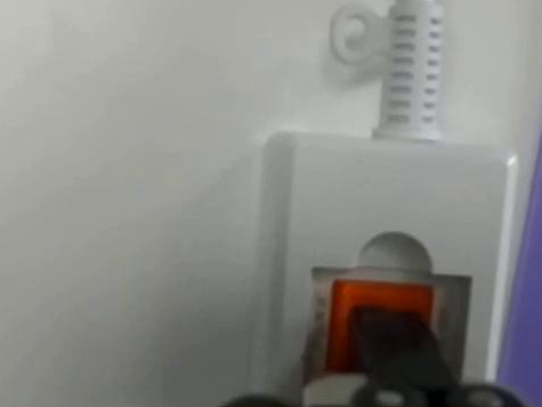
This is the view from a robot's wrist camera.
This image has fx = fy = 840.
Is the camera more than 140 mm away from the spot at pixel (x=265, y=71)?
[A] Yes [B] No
A
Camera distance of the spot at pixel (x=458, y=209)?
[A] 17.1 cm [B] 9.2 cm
A
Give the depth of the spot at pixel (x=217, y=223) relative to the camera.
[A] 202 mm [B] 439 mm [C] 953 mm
A
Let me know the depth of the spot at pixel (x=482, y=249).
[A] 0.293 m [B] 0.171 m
B
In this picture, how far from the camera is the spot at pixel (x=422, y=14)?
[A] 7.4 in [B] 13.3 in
A
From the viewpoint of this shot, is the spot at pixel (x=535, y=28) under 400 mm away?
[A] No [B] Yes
B
